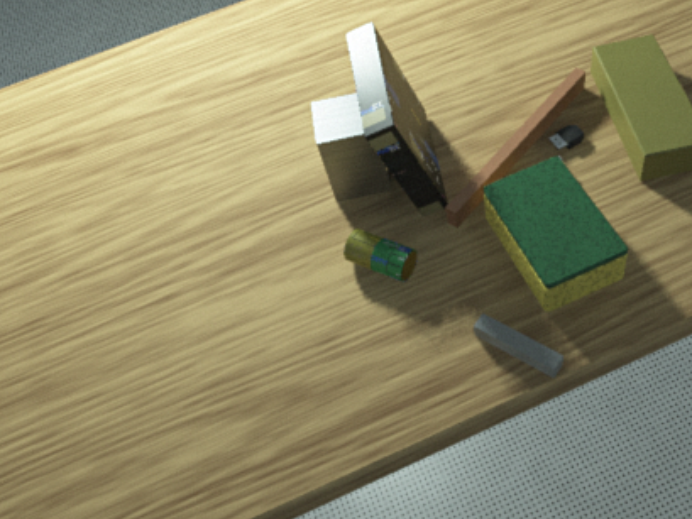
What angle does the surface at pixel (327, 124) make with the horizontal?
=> 0°.
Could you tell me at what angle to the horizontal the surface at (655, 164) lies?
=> 90°.
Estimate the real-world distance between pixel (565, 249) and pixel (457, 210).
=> 9.5 cm.
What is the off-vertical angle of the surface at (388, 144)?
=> 0°.
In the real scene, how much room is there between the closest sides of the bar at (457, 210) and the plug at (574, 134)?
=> 1.0 cm.
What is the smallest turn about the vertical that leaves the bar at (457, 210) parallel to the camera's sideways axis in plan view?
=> 48°.
